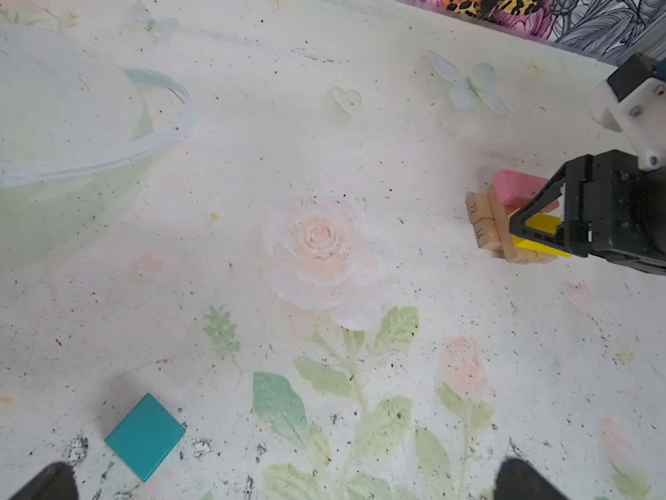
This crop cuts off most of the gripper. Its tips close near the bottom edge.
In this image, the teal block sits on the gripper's left.
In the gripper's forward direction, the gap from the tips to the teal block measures 10.0 cm.
